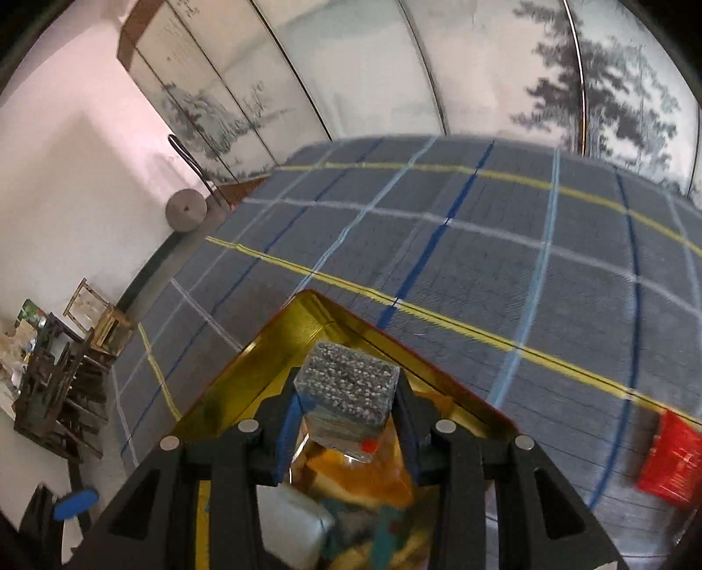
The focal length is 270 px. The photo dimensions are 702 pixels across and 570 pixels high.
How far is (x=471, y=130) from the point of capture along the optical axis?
2.301ft

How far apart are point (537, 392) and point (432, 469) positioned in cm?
12.6

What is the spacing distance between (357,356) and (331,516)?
103 mm

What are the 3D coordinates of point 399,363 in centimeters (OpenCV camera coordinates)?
(3.3, 3.7, 16.2)

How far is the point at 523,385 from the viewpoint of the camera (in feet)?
0.469

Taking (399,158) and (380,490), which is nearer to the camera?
(380,490)

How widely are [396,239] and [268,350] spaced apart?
6.45 inches

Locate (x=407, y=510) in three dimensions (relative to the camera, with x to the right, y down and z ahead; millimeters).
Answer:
(33, 111, 111)

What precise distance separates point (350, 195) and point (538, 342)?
29.5 centimetres

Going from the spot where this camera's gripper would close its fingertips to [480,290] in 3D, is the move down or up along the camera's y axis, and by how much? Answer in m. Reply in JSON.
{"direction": "up", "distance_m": 0.047}

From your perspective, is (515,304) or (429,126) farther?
(429,126)

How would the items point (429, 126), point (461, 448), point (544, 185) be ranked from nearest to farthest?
1. point (461, 448)
2. point (544, 185)
3. point (429, 126)

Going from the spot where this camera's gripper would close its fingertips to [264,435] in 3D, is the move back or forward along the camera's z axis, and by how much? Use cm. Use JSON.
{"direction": "back", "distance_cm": 5.5}

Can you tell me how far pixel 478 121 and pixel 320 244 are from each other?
30.98 inches

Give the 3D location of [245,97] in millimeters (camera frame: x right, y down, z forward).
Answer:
(-502, -1032, 991)

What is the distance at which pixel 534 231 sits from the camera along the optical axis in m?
0.205

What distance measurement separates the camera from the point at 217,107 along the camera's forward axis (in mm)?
1115

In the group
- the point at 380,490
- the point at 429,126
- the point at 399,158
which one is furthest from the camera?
the point at 429,126

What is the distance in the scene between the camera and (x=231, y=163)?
156.2 centimetres

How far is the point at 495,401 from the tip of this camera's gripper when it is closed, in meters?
0.100

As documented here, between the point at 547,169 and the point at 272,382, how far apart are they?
1.336 feet

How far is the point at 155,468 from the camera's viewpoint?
1.96 inches

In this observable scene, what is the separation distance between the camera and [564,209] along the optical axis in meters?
0.203

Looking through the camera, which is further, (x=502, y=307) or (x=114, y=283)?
(x=114, y=283)

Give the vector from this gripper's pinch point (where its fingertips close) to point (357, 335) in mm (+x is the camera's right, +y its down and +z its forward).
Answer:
(8, -13, 66)

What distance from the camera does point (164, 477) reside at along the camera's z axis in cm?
4.8

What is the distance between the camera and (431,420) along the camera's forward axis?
3.15 inches
